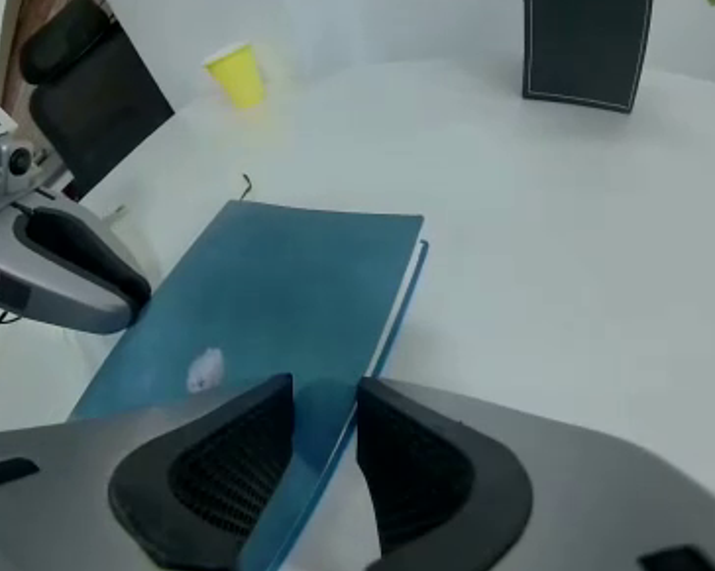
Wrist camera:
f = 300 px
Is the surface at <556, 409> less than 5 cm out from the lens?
No
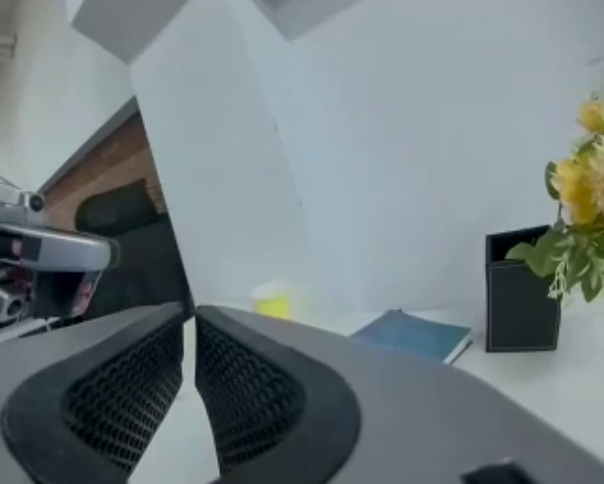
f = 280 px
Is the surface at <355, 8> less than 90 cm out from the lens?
Yes
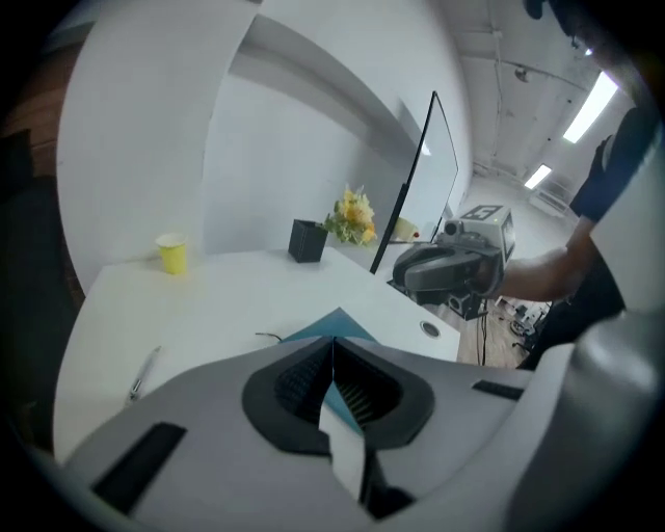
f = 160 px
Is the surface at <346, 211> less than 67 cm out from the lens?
Yes
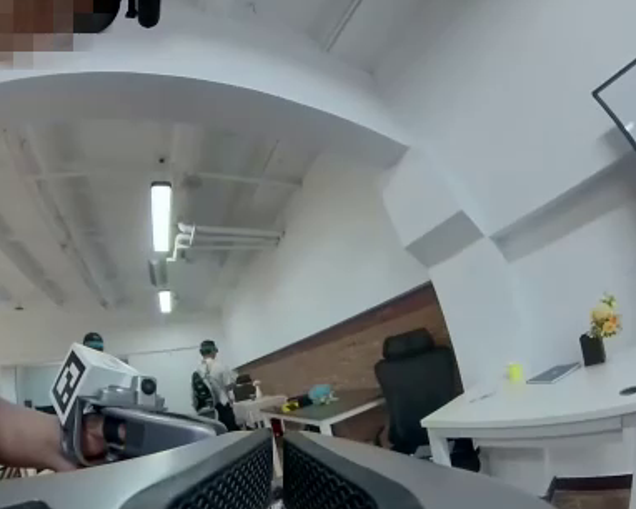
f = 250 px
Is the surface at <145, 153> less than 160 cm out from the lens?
No
